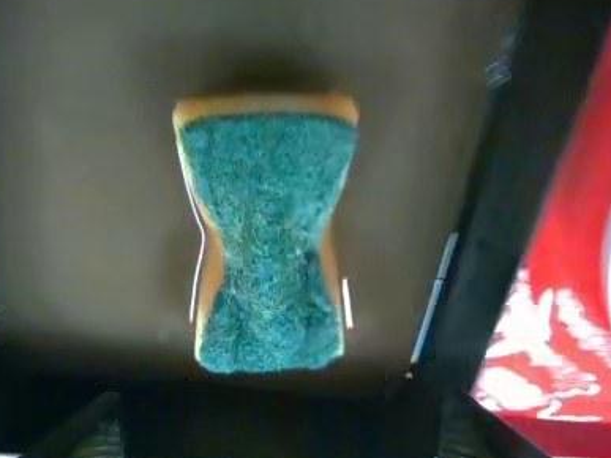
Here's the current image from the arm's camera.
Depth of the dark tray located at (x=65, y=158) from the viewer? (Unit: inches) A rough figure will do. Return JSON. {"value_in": 7}
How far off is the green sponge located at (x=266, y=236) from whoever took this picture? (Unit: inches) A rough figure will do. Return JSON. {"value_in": 6}
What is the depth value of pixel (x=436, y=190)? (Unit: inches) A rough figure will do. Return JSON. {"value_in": 7}
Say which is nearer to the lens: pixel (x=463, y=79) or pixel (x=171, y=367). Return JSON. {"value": "pixel (x=463, y=79)"}
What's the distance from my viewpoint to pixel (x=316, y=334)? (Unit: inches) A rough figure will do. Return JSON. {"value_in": 7}
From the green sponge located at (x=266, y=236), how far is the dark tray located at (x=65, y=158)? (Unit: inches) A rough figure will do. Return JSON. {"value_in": 3}
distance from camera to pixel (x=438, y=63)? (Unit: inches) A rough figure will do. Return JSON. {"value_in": 7}
